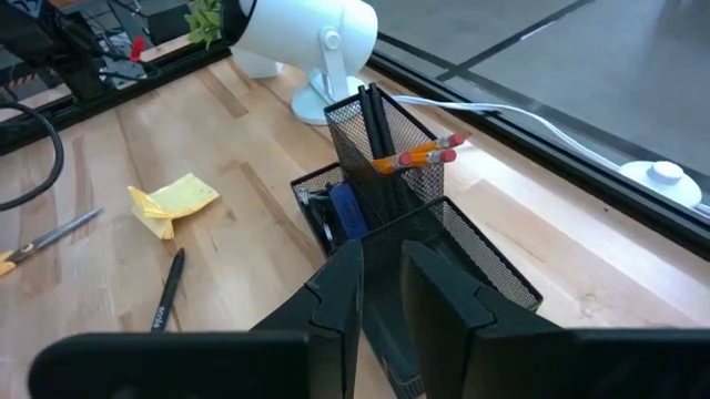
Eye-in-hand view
Seen from the camera, pixel x=452, y=181 lies at a depth of 361 mm.
Going straight from pixel x=424, y=64 to pixel x=141, y=152 covers 1926 mm.
The camera's distance to pixel x=141, y=152 comes out to 487 mm.
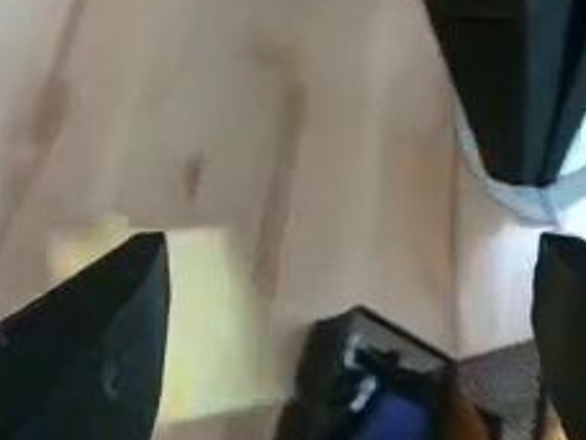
Seen from the camera, pixel x=376, y=168 lies at a depth of 419 mm.
Going straight from pixel x=399, y=24 to pixel x=566, y=39 covers 306 mm.
The camera's distance to pixel x=523, y=284 comes out to 441 mm.
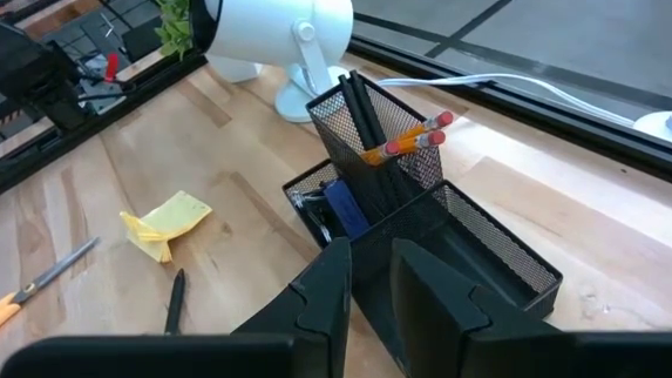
Seen from the camera, pixel x=502, y=22 lies at a depth of 1973 mm.
Going straight from pixel x=400, y=32 to pixel x=435, y=19 covers 212 mm.
The camera's distance to pixel x=375, y=263 comes out to 287 mm.
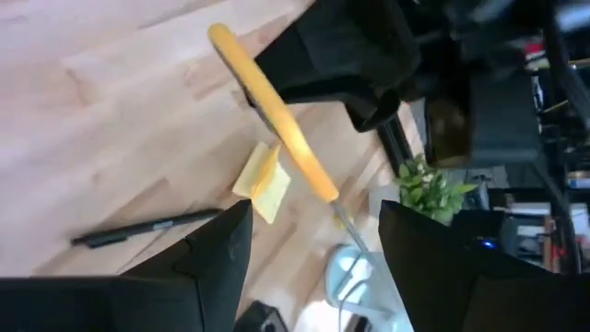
Seen from the camera, pixel x=310, y=199 lies at a depth of 459 mm.
Going straight from pixel x=21, y=221 to pixel x=299, y=219 covers 304 mm.
The camera's distance to pixel x=538, y=215 comes out to 3356 mm.
